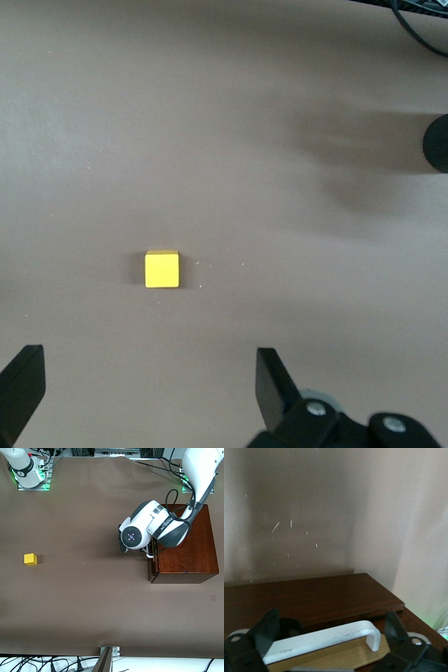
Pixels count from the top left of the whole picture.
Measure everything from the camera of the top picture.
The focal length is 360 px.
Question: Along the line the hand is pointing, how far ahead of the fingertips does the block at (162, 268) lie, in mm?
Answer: 375 mm.

